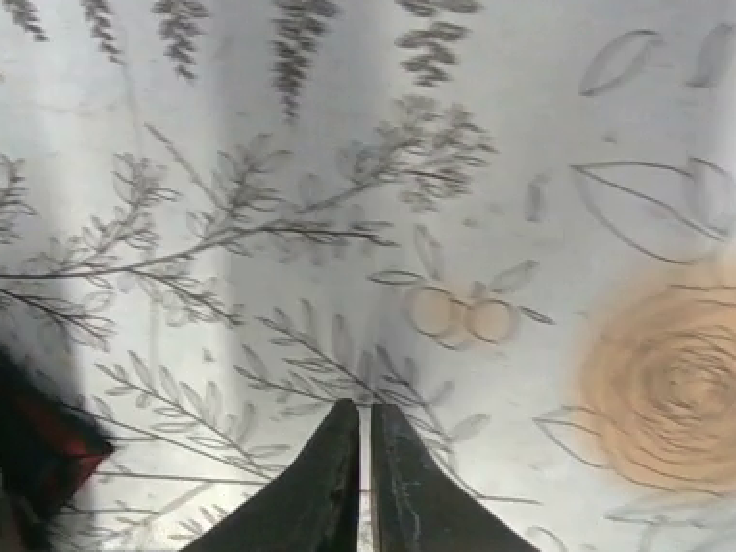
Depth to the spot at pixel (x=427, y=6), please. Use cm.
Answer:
12.5 cm
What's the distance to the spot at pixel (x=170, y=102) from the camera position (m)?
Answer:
0.137 m
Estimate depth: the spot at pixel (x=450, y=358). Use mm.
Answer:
146 mm
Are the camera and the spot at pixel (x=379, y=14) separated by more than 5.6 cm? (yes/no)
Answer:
Yes
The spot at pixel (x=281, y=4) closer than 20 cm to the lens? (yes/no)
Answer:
Yes
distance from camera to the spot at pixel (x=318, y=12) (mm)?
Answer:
128 mm
